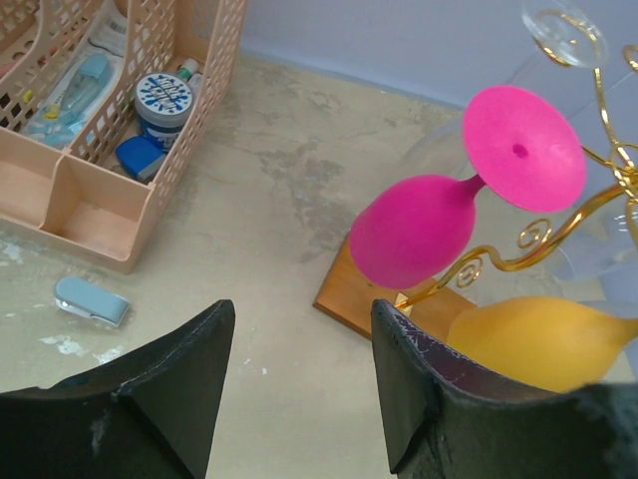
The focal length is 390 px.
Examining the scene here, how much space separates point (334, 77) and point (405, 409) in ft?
2.129

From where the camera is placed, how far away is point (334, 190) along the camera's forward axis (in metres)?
0.560

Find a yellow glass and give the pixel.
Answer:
(538,339)

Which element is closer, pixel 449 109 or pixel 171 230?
pixel 171 230

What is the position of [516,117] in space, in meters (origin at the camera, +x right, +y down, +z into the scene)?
(0.103, -0.067, 0.204)

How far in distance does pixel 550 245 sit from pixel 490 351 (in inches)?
3.81

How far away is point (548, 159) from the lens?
200 mm

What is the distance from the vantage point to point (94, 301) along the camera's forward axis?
0.356 meters

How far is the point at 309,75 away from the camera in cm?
63.6

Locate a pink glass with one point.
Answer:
[415, 230]

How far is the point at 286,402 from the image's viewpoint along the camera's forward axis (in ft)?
1.383

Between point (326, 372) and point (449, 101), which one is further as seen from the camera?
point (449, 101)

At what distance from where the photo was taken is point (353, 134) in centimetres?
61.9

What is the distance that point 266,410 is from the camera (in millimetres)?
411

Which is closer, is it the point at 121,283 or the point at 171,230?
the point at 121,283

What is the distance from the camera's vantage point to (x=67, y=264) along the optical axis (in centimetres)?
39.5

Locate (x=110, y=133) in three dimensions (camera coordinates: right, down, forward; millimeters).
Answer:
(-237, -122, 427)

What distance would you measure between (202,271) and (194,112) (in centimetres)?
17.8

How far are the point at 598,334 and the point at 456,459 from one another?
0.738ft
